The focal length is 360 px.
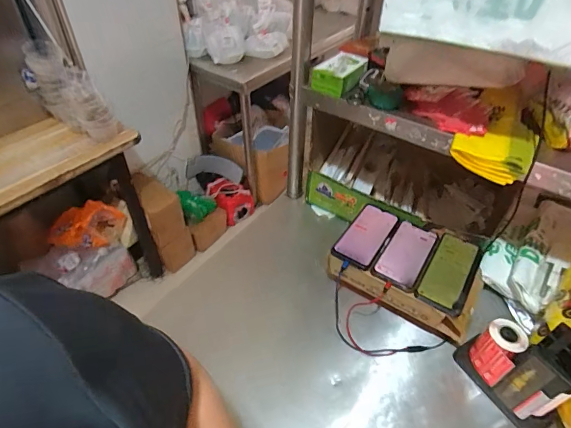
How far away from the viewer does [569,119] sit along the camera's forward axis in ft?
1.72

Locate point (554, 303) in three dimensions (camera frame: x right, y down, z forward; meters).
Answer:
(0.452, 0.152, 0.629)

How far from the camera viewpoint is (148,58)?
1.39 m

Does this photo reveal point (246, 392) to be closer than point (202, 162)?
Yes

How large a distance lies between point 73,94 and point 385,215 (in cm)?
91.0

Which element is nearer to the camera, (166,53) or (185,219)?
(166,53)

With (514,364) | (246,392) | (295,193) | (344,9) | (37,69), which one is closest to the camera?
(514,364)

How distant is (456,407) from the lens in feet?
1.85

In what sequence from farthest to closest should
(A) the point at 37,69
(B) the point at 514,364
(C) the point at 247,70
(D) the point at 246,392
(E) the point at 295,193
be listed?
(C) the point at 247,70 → (A) the point at 37,69 → (E) the point at 295,193 → (D) the point at 246,392 → (B) the point at 514,364

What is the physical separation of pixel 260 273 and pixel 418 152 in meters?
0.49

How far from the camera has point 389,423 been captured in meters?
0.55

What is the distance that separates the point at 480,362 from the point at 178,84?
4.468 ft

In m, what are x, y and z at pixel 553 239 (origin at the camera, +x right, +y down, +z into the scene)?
(0.522, 0.049, 0.727)

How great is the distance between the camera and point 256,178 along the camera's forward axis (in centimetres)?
168.1

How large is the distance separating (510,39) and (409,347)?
19.04 inches

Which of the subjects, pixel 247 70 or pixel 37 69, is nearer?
pixel 37 69

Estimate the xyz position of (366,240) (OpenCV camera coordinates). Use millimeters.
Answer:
(151, 49, 681)

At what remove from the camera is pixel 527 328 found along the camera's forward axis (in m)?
0.66

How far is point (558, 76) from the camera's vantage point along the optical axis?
0.53 m

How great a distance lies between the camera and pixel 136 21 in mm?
1326

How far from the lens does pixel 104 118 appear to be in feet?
3.40

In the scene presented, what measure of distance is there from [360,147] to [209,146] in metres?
1.09

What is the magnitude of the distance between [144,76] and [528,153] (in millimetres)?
1357
